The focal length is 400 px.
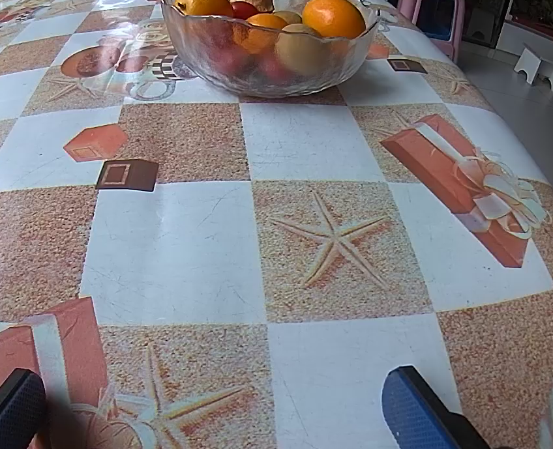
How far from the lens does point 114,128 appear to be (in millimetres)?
187

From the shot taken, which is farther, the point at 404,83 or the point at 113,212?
the point at 404,83

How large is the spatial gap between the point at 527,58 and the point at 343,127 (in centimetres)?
230.0

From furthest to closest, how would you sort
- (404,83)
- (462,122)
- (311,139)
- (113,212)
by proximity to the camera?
(404,83) → (462,122) → (311,139) → (113,212)

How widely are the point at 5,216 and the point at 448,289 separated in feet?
0.598

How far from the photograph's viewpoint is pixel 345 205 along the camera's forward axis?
0.545ft

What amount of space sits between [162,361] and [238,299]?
0.032 meters

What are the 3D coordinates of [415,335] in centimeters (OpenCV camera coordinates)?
(4.9, 3.7, 12.9)

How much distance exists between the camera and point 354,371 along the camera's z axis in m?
0.118

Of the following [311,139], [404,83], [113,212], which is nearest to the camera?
[113,212]

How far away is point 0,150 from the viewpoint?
170 mm

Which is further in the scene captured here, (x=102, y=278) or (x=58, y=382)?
(x=102, y=278)

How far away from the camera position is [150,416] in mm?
100

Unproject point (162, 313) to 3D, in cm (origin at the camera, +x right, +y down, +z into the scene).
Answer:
(-3.7, 2.9, 12.3)

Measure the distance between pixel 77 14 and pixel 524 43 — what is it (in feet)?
7.868

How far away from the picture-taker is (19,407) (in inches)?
3.14

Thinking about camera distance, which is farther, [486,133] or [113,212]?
[486,133]

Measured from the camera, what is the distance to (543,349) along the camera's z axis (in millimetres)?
126

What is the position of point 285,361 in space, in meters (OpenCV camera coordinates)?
(0.003, 0.042, 0.118)

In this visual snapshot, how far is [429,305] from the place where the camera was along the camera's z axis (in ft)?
0.449

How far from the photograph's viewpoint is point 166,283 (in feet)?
0.431

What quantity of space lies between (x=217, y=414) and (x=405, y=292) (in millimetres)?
79
